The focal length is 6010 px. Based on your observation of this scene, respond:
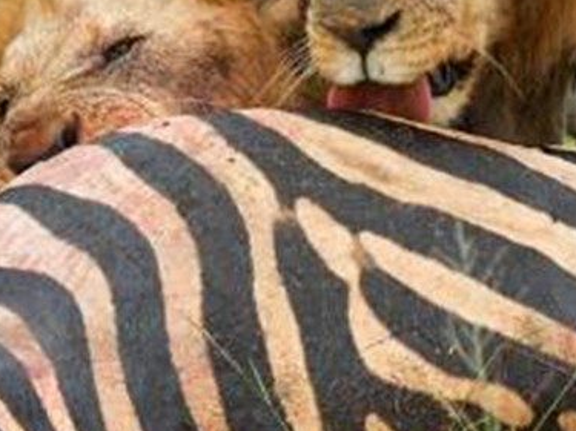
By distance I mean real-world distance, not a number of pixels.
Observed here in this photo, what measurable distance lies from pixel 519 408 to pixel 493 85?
184 centimetres

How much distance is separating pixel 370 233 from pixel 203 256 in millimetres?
200

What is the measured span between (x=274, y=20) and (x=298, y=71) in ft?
1.37

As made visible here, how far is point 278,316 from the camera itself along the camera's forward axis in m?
6.00

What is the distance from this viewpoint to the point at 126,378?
5.84 metres

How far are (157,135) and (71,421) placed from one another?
0.66 m

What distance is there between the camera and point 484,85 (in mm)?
7792

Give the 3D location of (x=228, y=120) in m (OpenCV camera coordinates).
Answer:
(-0.06, -0.10, 6.40)

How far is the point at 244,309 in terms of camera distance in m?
6.00

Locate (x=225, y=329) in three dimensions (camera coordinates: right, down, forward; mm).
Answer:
(-62, 113, 5962)

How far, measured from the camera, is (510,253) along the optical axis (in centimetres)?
617

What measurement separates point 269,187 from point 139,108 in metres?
1.63

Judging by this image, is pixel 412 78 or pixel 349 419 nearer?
pixel 349 419

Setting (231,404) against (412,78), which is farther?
(412,78)

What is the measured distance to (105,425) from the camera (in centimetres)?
577

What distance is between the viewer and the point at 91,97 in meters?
7.91

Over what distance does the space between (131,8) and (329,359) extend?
7.46ft

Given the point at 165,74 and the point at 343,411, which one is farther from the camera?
the point at 165,74

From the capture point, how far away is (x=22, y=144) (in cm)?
776

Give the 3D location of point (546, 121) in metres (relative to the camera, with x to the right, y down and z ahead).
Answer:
(0.35, -0.13, 8.18)

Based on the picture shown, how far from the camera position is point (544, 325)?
240 inches
